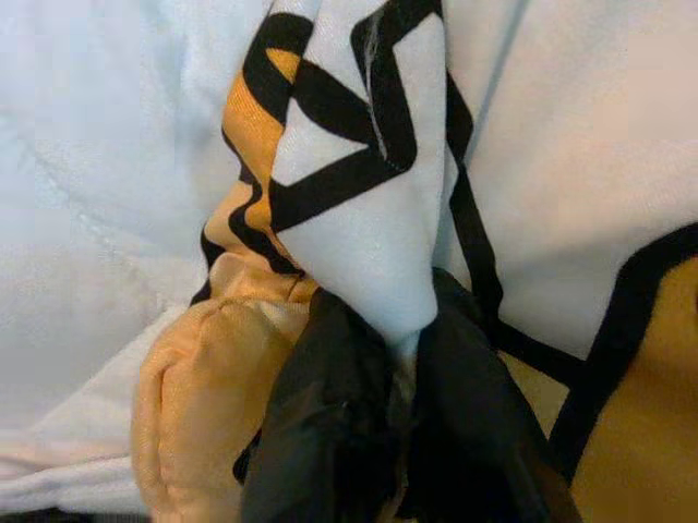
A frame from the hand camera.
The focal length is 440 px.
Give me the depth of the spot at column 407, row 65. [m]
about 0.065 meters

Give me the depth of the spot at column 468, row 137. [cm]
about 8.1 centimeters

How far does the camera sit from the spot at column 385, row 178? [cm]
about 6.5 centimeters

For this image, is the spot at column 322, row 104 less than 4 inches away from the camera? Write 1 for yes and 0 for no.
1

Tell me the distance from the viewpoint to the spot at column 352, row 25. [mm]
about 63 millimeters

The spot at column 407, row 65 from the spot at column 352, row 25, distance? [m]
about 0.010 meters

